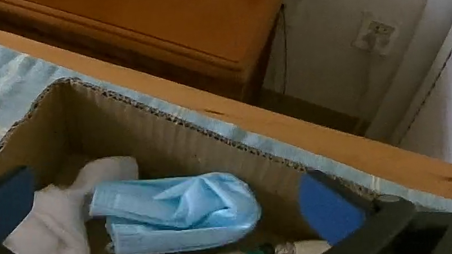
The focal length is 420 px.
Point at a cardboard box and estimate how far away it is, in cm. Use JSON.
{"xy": [77, 121], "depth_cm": 24.3}
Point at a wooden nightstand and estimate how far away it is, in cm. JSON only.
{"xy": [131, 4], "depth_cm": 51.8}
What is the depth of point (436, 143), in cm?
62.2
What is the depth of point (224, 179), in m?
0.209
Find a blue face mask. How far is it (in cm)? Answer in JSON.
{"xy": [209, 210], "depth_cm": 19.6}
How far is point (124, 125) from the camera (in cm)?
22.8
